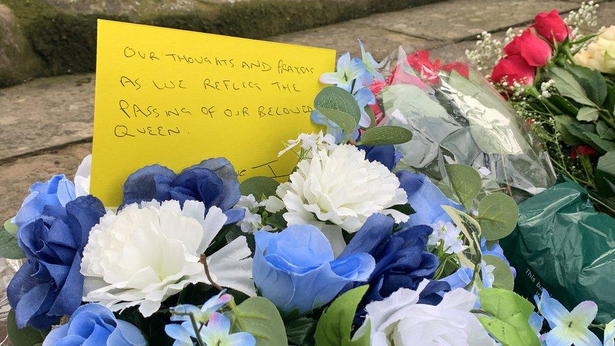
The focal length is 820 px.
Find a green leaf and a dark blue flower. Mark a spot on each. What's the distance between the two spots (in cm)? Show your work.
Green leaf: at (469, 239), depth ≈ 47.0 cm
Dark blue flower: at (53, 262), depth ≈ 44.8 cm
Gap in the image plane ≈ 23.2 cm
Depth gap = 47.0 - 44.8 = 2.2 cm
Distance = √(gap in the image plane² + depth gap²) = √(23.2² + 2.2²) = 23.3 cm
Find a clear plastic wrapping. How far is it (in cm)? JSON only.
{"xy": [459, 123], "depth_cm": 64.6}
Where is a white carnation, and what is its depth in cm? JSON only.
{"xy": [159, 254], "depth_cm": 42.3}
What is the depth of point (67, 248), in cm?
44.6
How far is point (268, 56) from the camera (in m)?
0.54
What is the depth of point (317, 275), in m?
0.41
